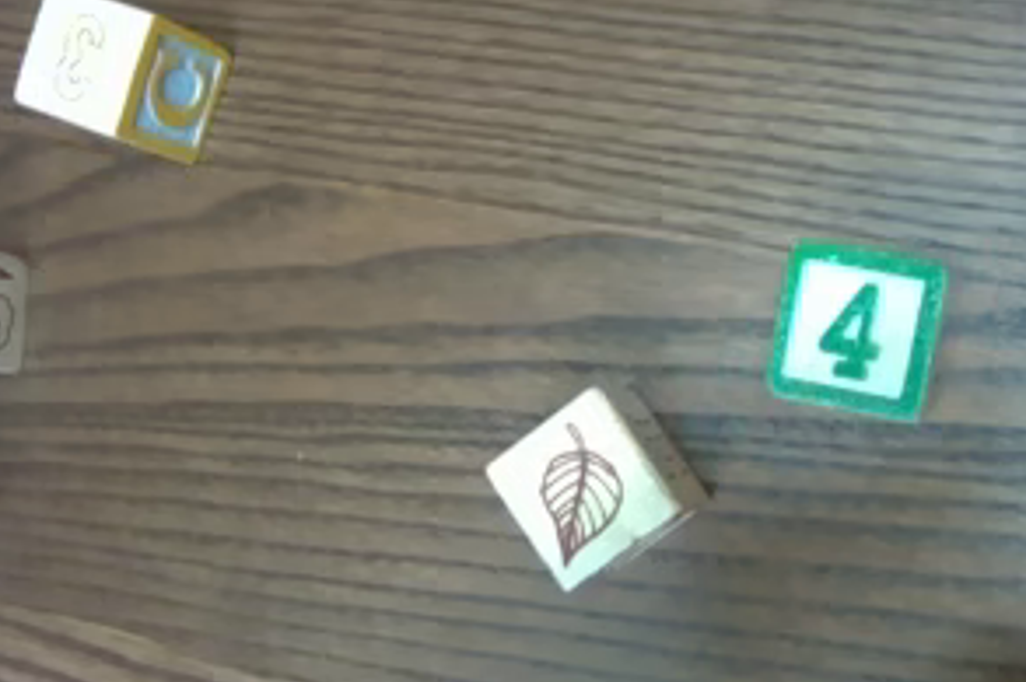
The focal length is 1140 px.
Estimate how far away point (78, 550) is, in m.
0.291
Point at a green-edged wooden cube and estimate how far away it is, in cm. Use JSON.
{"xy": [859, 295], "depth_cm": 21.0}
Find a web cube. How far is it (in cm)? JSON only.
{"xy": [120, 75], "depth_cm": 25.4}
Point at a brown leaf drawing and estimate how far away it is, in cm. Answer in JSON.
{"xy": [579, 487], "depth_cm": 22.4}
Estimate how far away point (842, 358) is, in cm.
21.1
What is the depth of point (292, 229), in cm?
27.7
